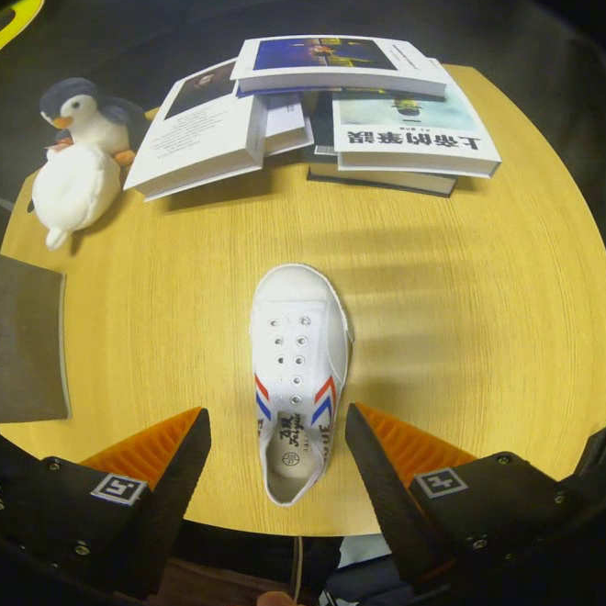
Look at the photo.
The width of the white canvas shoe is 75 millimetres.
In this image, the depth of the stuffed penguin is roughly 336 millimetres.
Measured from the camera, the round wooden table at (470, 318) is 246 millimetres away.
